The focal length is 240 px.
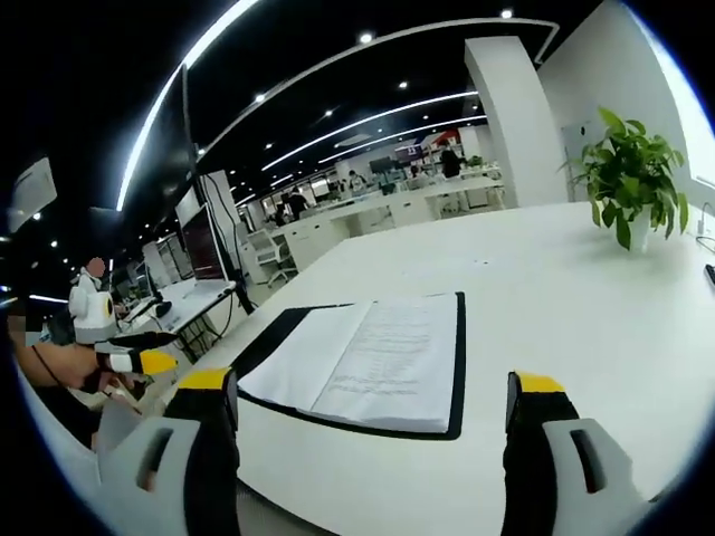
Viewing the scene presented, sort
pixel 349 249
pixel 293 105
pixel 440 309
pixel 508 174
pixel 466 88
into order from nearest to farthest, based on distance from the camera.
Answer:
pixel 440 309 < pixel 349 249 < pixel 508 174 < pixel 293 105 < pixel 466 88

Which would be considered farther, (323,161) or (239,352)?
(323,161)

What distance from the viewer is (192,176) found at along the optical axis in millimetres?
394

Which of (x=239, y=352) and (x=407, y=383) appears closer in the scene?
(x=407, y=383)

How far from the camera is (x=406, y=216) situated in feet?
8.07

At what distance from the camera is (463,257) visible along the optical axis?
62.9 centimetres

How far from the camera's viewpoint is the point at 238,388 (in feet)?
1.23

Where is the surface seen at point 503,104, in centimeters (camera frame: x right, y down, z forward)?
(152.4, -188.9, 179.8)

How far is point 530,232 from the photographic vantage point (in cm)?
63.4

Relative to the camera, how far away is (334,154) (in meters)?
5.72

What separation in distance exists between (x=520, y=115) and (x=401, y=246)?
2474 mm

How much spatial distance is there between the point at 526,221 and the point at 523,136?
211.4 centimetres

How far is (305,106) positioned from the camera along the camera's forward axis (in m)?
3.41

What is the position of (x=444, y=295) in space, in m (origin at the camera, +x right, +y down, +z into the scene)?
(0.160, 0.047, 0.471)

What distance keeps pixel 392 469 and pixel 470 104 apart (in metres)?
7.34

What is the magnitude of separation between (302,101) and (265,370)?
4315mm

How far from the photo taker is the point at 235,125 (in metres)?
2.65

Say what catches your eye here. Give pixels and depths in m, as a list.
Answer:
- folder [369, 356]: 0.362 m
